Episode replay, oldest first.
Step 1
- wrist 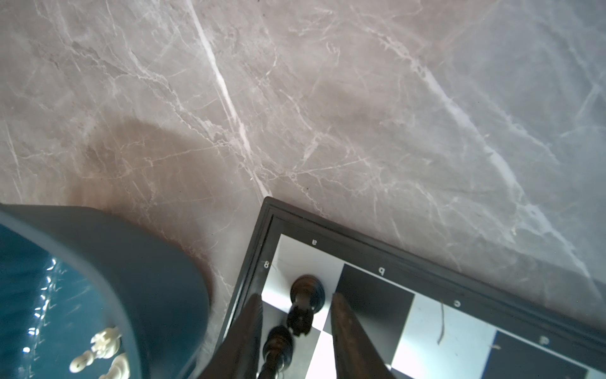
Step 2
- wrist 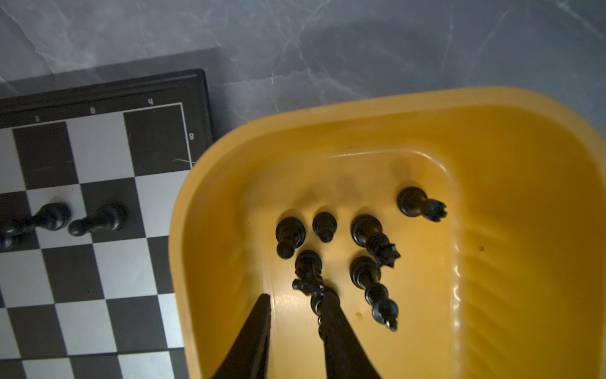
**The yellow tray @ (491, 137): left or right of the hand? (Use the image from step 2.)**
Right.

